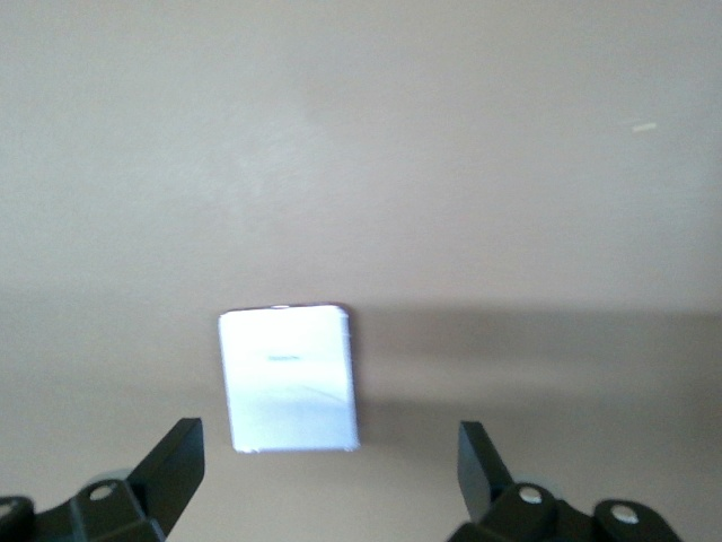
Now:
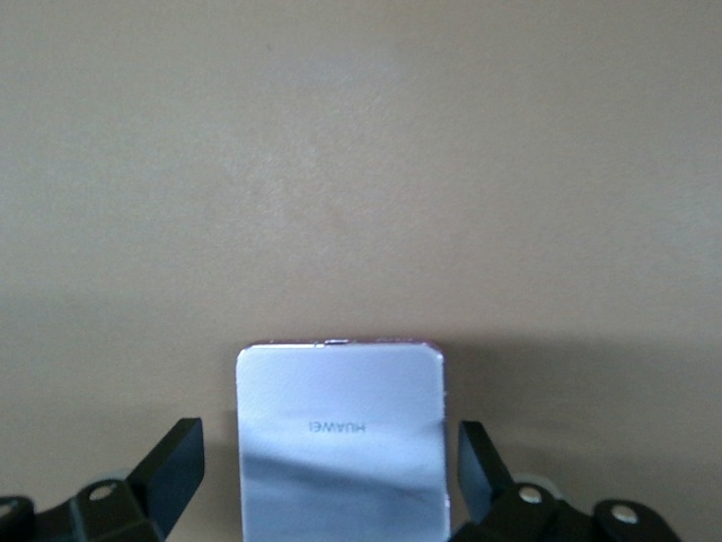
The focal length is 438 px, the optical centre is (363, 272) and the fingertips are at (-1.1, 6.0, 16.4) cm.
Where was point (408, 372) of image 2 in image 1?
[325, 323]
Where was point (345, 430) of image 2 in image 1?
[289, 360]
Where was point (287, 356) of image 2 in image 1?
[250, 317]
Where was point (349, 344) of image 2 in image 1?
[288, 308]
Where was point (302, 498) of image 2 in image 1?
[267, 407]
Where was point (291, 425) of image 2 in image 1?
[257, 359]
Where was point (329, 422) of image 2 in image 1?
[280, 356]
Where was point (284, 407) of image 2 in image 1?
[251, 349]
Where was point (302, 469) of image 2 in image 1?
[265, 387]
